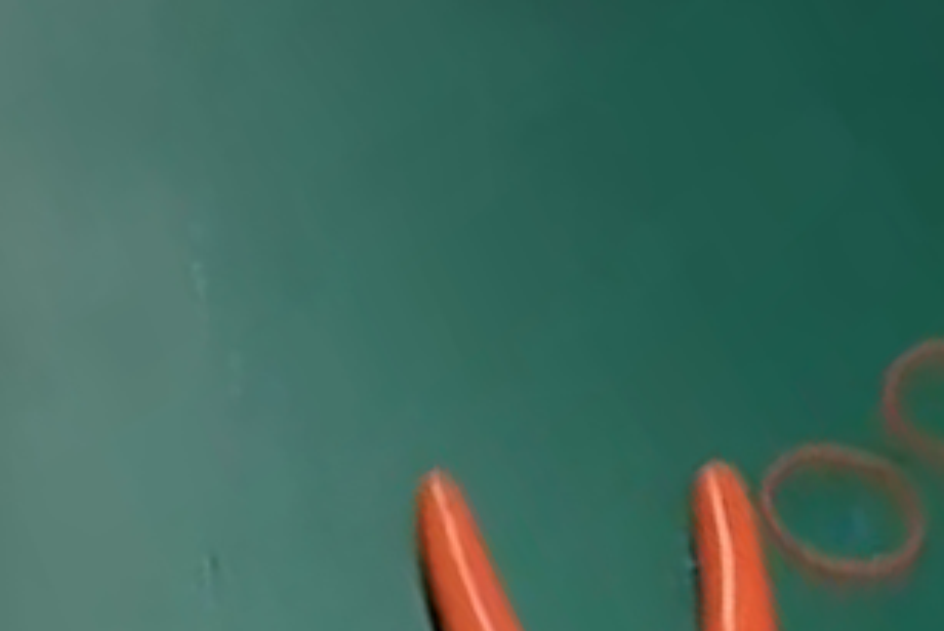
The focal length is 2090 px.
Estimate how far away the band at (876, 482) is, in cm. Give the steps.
Opposite edges: (760, 514), (927, 514)
Actual size ≈ 2.9 cm
Size in the image = 927 - 760 = 167 px
Distance = focal length · actual size / size in the image = 2090 · 2.9 / 167 = 36.3 cm
